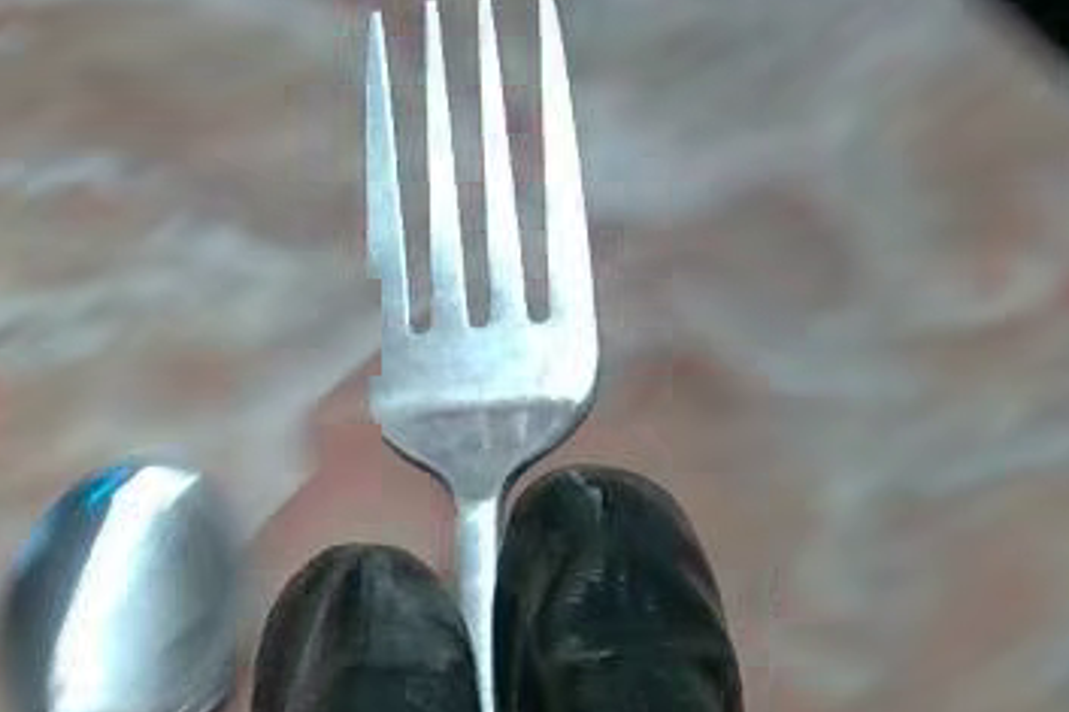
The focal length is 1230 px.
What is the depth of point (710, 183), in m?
0.336
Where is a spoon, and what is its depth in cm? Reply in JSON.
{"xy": [116, 619], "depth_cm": 19.0}
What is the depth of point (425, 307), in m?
0.129
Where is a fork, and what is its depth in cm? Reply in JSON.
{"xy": [486, 398], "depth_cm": 11.6}
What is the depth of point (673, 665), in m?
0.075
